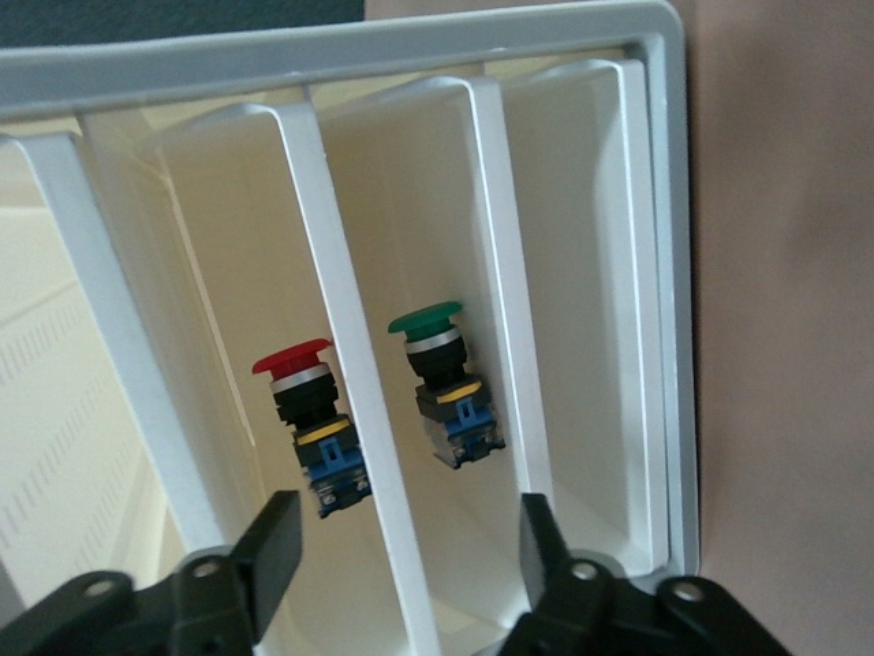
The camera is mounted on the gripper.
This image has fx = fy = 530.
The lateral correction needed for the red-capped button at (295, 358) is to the left.
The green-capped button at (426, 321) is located 11.5 centimeters from the end effector's fingertips.
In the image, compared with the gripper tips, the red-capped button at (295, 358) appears higher.
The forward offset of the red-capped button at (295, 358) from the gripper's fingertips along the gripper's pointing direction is 8.8 centimeters.
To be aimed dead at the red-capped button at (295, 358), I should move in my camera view up.
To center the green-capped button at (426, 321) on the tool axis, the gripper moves 0.3 centimeters right and 6.0 centimeters up.
